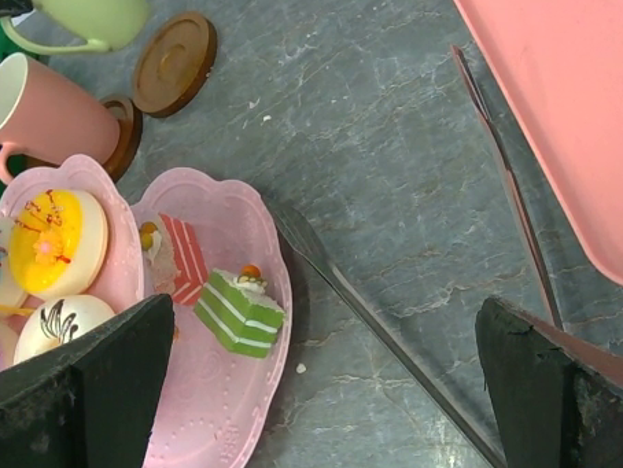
Looking at this photo, what's the depth of point (417, 110)?
a) 35.3 centimeters
b) 51.5 centimeters
a
Please tell me the depth of point (460, 297) as seen from the camera.
a) 52.2 centimeters
b) 17.0 centimeters
c) 29.8 centimeters
c
What depth would a depth sensor at the camera report for point (41, 154)?
a) 8.3 centimeters
b) 27.3 centimeters
c) 49.6 centimeters
d) 15.0 centimeters
c
